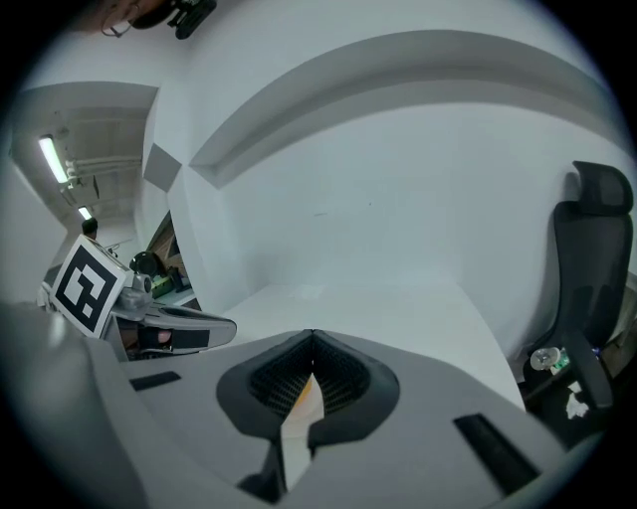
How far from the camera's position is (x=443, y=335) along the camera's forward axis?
0.765ft

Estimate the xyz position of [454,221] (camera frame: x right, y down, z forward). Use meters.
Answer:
(0.390, -0.097, 0.337)

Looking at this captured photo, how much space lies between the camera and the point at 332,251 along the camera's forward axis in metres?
0.538

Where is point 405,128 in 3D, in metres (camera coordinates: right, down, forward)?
(0.252, -0.363, 0.318)

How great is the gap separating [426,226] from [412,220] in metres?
0.045

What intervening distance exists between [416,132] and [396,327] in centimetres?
52.2

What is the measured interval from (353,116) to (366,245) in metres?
0.418

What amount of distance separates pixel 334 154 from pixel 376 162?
0.136 metres

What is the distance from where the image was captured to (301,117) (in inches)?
16.85

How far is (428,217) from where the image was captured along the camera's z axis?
0.370 m

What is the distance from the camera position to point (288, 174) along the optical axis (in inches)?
20.54

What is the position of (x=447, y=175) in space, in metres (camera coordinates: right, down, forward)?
(0.359, -0.222, 0.311)

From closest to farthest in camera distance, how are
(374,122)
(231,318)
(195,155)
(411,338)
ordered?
(411,338), (374,122), (231,318), (195,155)

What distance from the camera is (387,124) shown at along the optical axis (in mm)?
335

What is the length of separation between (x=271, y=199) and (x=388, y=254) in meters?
0.497

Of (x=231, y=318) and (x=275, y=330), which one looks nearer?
(x=275, y=330)

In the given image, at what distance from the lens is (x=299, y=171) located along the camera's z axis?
500mm

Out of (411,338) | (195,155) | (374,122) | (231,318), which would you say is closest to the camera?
(411,338)

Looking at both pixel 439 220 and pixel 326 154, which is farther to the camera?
pixel 326 154

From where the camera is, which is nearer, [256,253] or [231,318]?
[231,318]

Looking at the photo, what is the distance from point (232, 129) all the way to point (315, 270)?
67.5 cm

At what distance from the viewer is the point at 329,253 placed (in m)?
0.545

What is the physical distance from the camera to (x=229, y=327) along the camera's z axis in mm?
143
